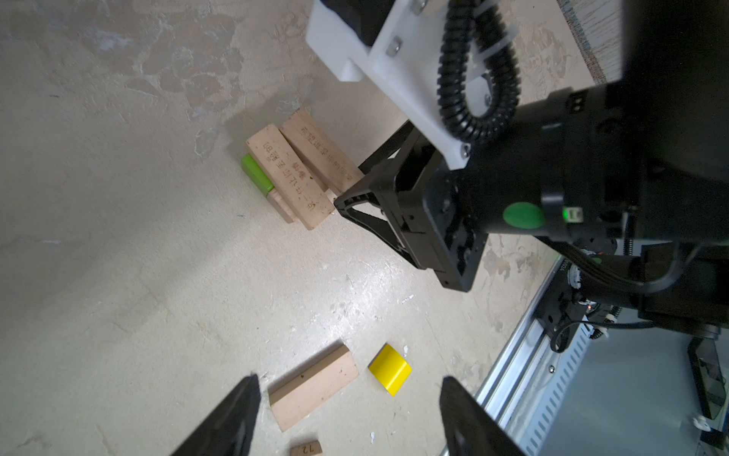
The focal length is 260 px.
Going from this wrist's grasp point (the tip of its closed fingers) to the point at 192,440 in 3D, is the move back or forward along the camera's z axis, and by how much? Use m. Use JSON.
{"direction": "back", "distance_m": 0.031}

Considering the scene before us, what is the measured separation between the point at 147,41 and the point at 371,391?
339 mm

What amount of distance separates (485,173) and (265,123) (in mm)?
185

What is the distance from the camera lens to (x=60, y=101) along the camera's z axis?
17.6 centimetres

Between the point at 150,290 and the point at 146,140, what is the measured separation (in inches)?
4.13

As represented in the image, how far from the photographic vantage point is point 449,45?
83 mm

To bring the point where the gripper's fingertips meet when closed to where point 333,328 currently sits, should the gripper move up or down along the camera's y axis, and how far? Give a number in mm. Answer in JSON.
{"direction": "down", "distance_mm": 44}

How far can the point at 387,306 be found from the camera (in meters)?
0.260

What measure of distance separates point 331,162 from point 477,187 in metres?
0.114

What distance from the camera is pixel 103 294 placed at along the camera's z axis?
17.9cm

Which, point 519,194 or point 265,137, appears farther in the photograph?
point 265,137

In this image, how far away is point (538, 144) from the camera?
9.9 cm

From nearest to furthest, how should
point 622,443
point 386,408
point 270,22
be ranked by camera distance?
point 270,22 < point 386,408 < point 622,443

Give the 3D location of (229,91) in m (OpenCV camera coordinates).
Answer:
(-0.101, -0.101, 0.216)

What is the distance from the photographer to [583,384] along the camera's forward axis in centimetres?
36.6

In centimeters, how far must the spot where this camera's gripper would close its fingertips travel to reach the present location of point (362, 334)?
16.4

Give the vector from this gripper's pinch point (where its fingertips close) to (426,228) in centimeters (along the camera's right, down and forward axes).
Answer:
(3.5, -4.7, 2.0)

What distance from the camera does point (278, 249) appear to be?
0.224 m

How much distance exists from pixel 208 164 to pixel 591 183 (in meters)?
0.233

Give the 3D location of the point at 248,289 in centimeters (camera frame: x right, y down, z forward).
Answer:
(-8.5, 5.4, 21.4)

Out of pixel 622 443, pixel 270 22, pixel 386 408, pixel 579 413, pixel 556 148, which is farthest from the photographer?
pixel 622 443

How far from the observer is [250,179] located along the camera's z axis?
21.8 cm

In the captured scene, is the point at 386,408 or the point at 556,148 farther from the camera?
the point at 386,408

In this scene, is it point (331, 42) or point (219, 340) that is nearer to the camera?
point (331, 42)

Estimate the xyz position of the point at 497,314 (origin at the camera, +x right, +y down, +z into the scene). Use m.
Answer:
(0.183, 0.110, 0.316)

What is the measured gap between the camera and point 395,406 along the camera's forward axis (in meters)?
0.258

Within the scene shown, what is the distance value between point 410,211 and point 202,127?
0.612 ft
